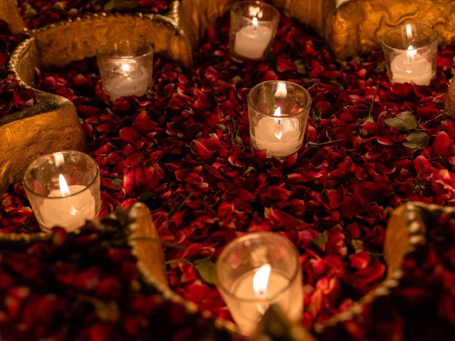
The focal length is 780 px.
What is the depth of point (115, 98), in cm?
74.3
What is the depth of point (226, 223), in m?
0.599
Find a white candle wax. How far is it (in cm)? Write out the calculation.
Location: (260, 307)
Endpoints: (228, 307), (301, 295)
Size in pixels = sqrt((301 - 228)^2 + (307 - 295)^2) = 74 px
Real size ≈ 4.8 cm
Depth = focal length * real size / size in pixels = 780 * 4.8 / 74 = 50.6 cm
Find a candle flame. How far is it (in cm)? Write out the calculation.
Location: (261, 281)
Endpoints: (258, 297), (266, 263)
Size in pixels = sqrt((266 - 258)^2 + (297 - 263)^2) = 35 px
Real size ≈ 2.3 cm
Depth = focal length * real size / size in pixels = 780 * 2.3 / 35 = 51.3 cm
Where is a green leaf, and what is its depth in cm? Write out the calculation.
Location: (403, 121)
Endpoints: (385, 121), (417, 122)
Size in pixels = sqrt((417 - 385)^2 + (122 - 121)^2) = 32 px
Real size ≈ 2.9 cm
Depth = focal length * real size / size in pixels = 780 * 2.9 / 32 = 70.7 cm
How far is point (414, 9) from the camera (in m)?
0.798
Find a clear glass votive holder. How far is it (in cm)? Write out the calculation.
Location: (260, 278)
Endpoints: (255, 327), (259, 233)
Size in pixels = sqrt((259 - 255)^2 + (327 - 233)^2) = 94 px
Real size ≈ 6.3 cm
Depth = focal length * real size / size in pixels = 780 * 6.3 / 94 = 52.3 cm
